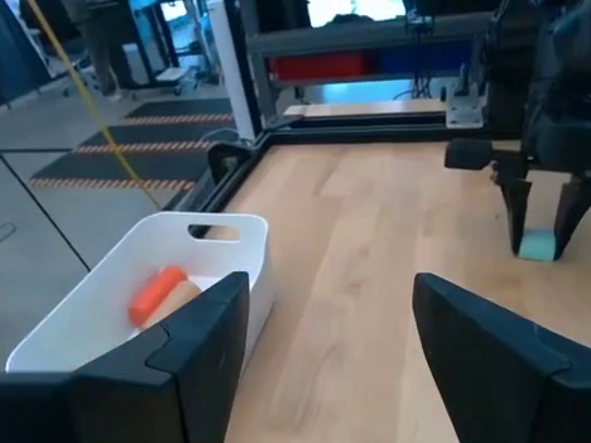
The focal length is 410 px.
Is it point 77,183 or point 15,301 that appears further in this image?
point 77,183

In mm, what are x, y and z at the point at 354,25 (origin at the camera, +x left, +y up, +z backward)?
(-289, 964, -2023)

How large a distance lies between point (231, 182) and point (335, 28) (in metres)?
1.76

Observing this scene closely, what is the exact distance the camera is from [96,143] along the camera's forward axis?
10.950ft

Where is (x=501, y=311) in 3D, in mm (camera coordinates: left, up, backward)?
(-41, -18, -81)

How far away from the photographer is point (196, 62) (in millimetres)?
4272

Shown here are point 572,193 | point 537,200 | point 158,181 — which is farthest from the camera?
point 158,181

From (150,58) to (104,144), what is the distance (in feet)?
4.16

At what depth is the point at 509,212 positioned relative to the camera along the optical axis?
38.6 cm

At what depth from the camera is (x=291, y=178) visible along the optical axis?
1.951 ft

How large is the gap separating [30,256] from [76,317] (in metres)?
2.14

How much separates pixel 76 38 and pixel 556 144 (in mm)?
4513

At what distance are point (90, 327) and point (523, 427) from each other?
1.155 ft

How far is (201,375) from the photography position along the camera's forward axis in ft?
0.23

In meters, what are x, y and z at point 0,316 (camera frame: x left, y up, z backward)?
(1.281, -0.412, -1.750)

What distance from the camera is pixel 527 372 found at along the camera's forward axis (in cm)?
6.2

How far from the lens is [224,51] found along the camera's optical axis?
2410mm

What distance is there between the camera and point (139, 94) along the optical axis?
4.26 m

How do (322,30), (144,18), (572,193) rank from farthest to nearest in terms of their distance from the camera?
(144,18) > (322,30) > (572,193)

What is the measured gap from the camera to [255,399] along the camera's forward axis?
314mm

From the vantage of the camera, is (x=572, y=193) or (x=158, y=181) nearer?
(x=572, y=193)

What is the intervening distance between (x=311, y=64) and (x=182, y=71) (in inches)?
90.70
